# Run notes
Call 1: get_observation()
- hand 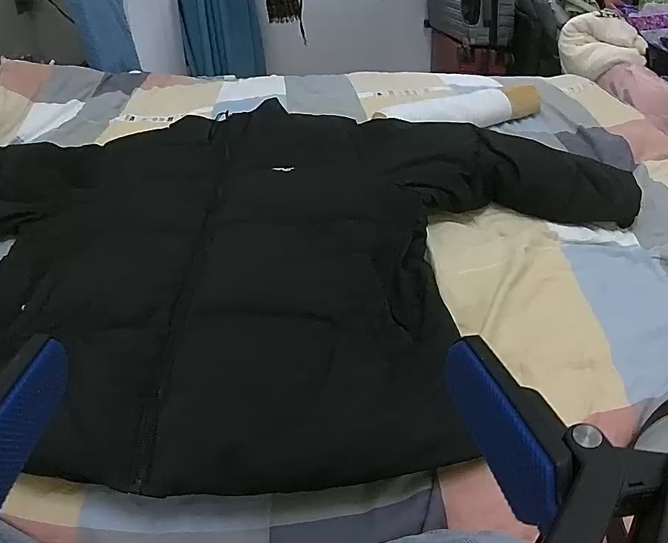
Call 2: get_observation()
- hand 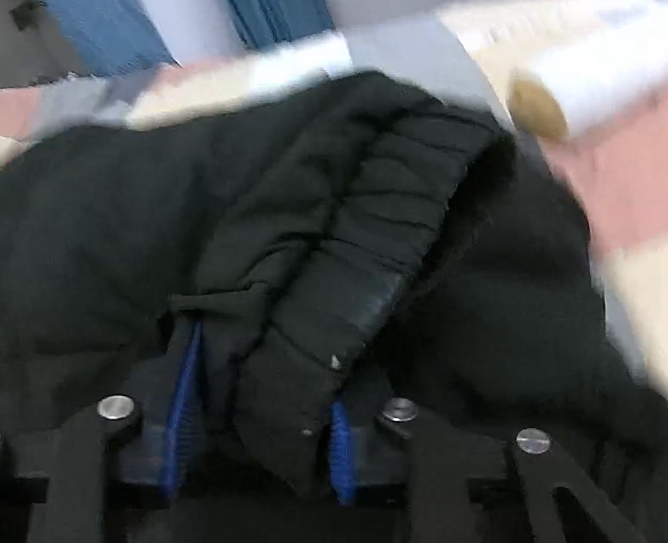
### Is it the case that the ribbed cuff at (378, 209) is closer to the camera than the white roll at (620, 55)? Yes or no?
yes

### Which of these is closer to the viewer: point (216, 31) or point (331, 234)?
point (331, 234)

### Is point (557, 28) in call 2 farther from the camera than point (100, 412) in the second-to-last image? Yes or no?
yes

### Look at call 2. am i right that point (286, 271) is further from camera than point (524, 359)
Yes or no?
no

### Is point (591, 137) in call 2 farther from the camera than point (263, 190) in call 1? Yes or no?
no

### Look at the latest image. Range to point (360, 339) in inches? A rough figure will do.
about 4 inches

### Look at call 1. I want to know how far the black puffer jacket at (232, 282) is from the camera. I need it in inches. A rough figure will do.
about 18 inches

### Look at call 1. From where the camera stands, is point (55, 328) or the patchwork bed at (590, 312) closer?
point (55, 328)

